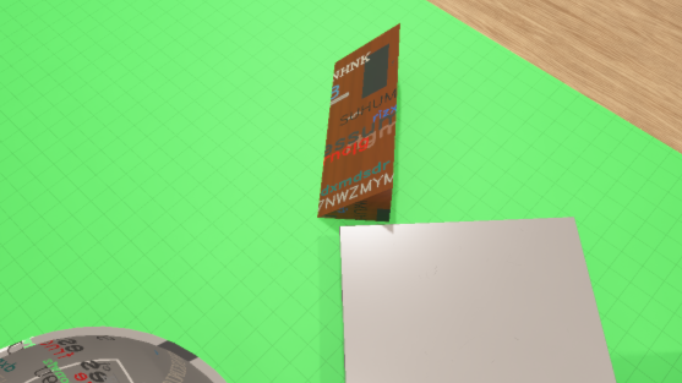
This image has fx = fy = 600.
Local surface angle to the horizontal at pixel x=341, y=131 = 42 degrees
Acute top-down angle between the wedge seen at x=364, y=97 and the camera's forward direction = 7 degrees
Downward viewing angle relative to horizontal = 59 degrees
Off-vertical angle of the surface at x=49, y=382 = 27 degrees
